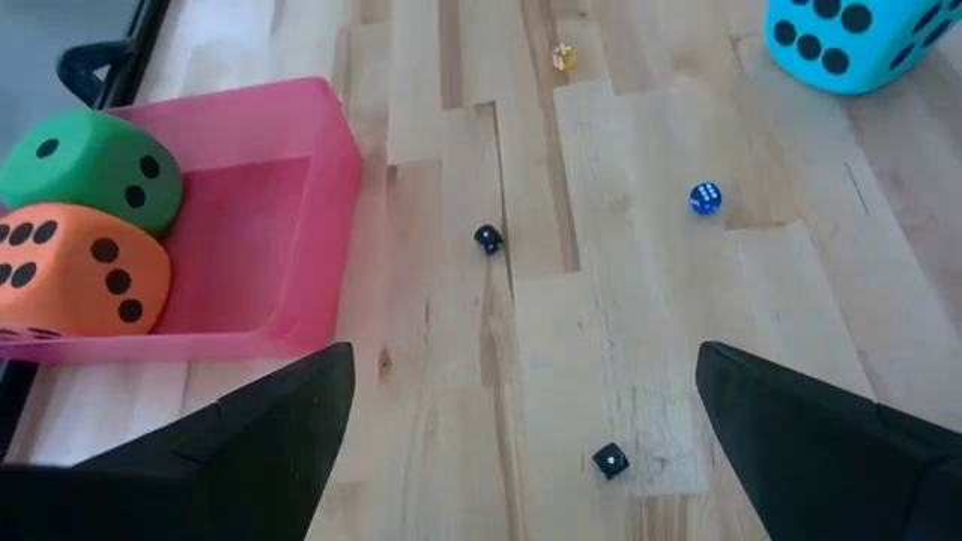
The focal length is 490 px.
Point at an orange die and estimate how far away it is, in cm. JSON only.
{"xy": [84, 268], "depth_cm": 29.9}
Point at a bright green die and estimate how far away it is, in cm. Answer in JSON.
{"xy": [87, 160], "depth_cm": 32.6}
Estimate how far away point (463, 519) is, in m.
0.25
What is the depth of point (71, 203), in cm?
32.1
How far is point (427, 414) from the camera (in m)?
0.28
